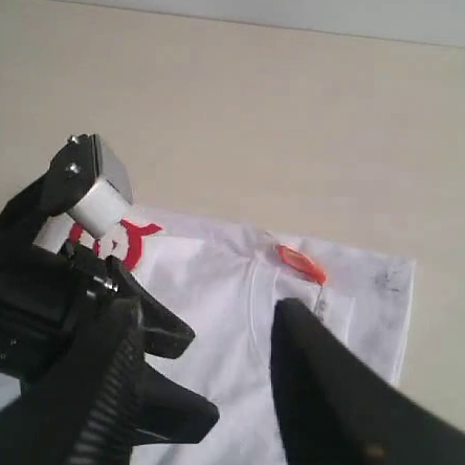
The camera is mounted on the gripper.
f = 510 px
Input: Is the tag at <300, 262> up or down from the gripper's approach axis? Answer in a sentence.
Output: For pointing at the tag at <300, 262>, the required vertical shift in the gripper's frame is down.
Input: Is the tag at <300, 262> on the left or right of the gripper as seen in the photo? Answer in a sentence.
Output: Measured against the claw, the tag at <300, 262> lies right.
